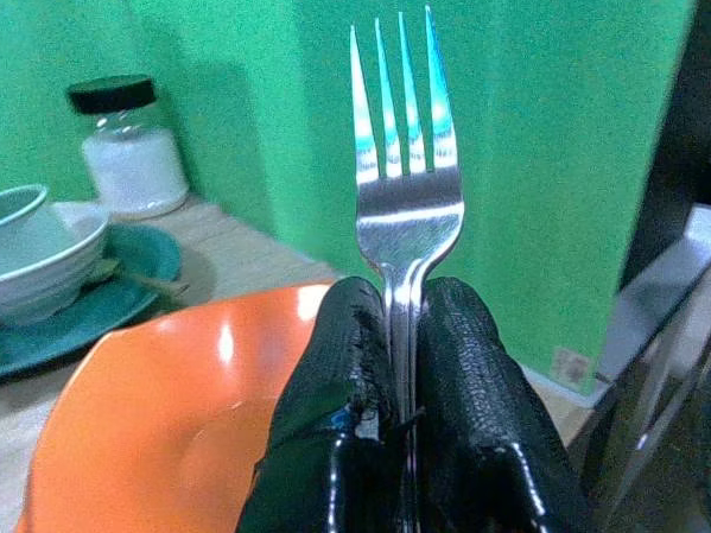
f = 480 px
(1) Give the depth of the spot at pixel (40, 302) relative to the camera. [m]
Solution: 0.373
(2) Could you estimate how far the silver fork @ (404, 185) is from the camera? [m]
Solution: 0.117
(3) Estimate, in the real 3D scene, the distance from the silver fork @ (404, 185) to the spot at pixel (439, 108). [m]
Solution: 0.023
(4) camera to the spot at pixel (439, 108) distance pls
[m]
Solution: 0.122
(5) Which is at less depth: the spot at pixel (5, 239) or the spot at pixel (251, 147)?
Solution: spot at pixel (5, 239)
(6) Estimate the camera's range to the spot at pixel (608, 144). [m]
Solution: 0.221
